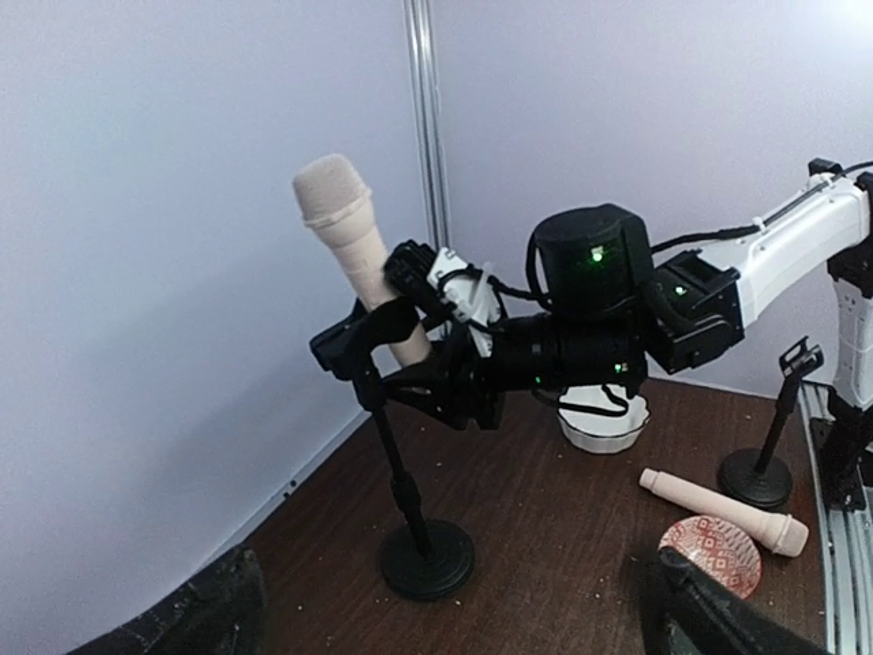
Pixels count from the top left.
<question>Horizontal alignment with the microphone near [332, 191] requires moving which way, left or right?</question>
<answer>Left, as far as I can tell.</answer>
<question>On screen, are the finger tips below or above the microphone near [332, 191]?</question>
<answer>The finger tips appear below the microphone near [332, 191] in the photo.</answer>
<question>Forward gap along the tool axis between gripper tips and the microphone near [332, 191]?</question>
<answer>0.224m forward.</answer>
